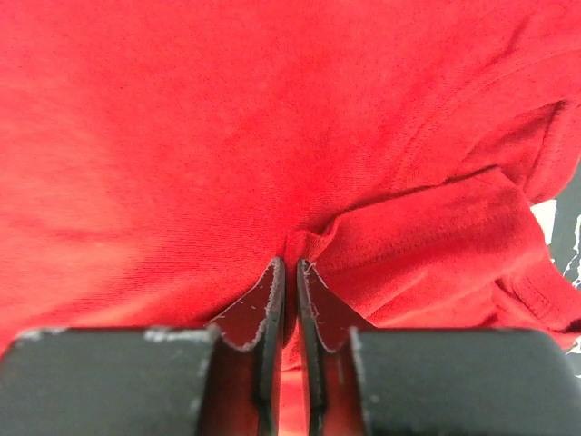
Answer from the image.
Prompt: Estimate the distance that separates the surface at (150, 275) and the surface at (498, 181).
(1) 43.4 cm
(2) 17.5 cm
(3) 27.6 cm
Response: 2

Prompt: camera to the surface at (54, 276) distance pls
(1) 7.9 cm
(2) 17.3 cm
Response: 2

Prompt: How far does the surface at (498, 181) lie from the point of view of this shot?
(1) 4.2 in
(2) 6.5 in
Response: 2

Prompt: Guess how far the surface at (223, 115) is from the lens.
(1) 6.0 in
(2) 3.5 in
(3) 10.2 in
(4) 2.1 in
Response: 1

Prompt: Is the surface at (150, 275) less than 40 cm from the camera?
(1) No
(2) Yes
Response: 2

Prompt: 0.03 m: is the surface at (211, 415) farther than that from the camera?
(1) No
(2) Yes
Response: 2

